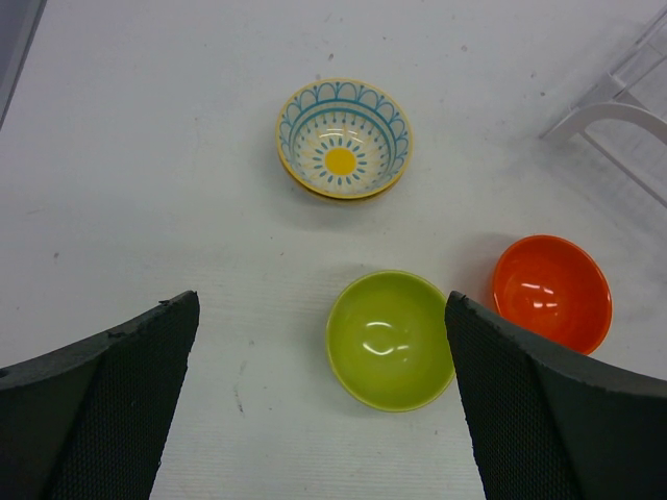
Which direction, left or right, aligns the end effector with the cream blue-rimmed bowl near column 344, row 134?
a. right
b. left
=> a
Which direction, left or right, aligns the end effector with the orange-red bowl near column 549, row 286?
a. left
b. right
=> b
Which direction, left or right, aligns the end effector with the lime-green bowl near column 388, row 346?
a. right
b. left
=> a
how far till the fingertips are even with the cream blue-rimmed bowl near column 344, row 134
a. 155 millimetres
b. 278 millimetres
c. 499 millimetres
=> b
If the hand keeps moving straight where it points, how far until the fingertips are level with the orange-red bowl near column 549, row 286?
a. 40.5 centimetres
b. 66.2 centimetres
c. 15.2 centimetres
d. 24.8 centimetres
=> c
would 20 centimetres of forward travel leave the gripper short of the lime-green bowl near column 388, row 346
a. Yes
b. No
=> b
